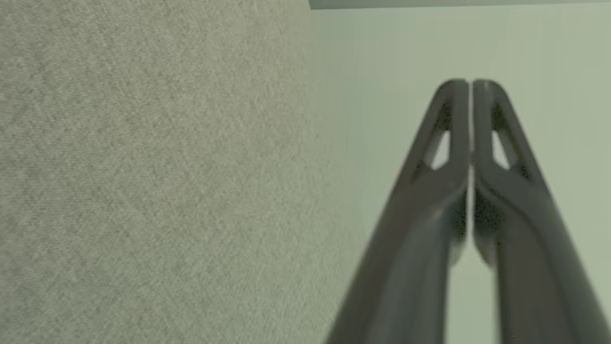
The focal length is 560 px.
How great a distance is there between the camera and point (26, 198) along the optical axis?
0.655 ft

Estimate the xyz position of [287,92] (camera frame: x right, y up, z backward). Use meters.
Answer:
(-0.012, 0.053, -0.382)

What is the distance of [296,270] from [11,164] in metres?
0.237

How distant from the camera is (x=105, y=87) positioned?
22.3 centimetres

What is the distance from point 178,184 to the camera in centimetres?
27.0

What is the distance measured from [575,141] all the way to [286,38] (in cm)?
59.1

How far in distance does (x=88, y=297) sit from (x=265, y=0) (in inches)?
7.67

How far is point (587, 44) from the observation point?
683 millimetres

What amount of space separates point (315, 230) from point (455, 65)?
0.424 metres

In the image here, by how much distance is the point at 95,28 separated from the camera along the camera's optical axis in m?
0.216

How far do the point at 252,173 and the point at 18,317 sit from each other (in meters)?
0.153

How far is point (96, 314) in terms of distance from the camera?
23.3 centimetres

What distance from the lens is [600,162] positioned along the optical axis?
2.649 feet

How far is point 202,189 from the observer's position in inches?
11.34

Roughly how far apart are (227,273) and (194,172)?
2.46 inches

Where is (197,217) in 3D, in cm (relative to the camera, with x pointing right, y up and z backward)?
(-4.8, -1.9, -28.5)

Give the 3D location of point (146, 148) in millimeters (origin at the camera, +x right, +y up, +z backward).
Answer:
(-62, 11, -248)

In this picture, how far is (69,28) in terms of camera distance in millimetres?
205
